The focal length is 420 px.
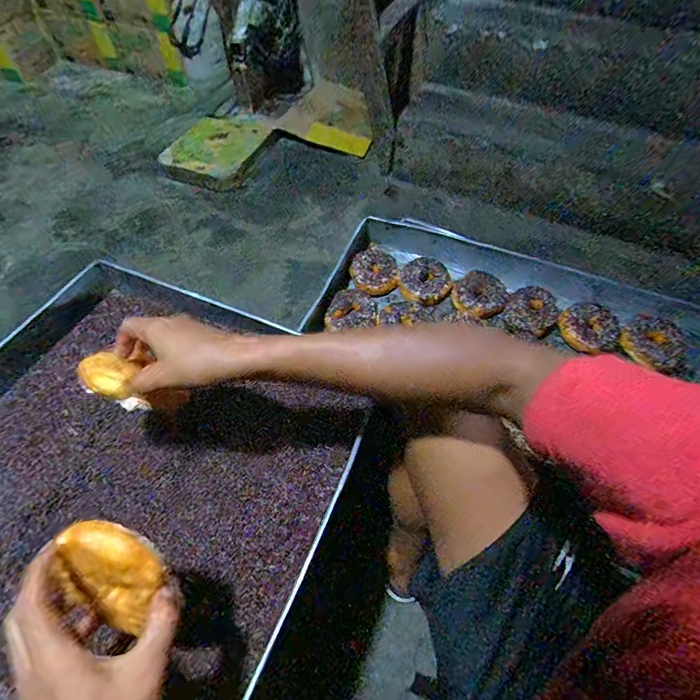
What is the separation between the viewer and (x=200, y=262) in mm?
1347

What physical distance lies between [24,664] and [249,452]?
26.7 centimetres

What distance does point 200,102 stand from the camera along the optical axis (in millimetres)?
1710

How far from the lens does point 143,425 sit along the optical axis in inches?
20.13

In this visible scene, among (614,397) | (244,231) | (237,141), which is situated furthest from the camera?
(237,141)

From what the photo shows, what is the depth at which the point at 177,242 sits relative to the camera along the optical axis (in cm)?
135.0

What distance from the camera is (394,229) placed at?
0.85 metres

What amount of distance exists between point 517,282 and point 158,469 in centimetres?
67.5

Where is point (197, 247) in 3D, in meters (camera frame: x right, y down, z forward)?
(-0.494, -0.333, 1.347)

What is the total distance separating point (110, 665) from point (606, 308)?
841 millimetres

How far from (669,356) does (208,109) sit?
1.84 meters

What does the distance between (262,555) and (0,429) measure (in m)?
0.38

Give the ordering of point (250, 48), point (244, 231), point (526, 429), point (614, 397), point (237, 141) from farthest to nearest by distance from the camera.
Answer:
point (237, 141), point (250, 48), point (244, 231), point (526, 429), point (614, 397)

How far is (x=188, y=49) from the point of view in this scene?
1504mm

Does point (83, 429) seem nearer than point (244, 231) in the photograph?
Yes

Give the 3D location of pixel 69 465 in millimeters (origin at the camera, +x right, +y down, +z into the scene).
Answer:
(-335, 138, 495)

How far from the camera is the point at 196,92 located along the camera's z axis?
169.7 centimetres

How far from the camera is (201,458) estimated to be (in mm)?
496

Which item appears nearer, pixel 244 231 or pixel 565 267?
pixel 565 267

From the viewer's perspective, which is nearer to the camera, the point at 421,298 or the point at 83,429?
the point at 83,429

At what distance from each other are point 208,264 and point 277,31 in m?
0.91

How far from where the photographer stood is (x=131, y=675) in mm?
269

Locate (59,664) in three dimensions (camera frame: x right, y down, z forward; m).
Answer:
(-0.179, 0.194, 0.256)
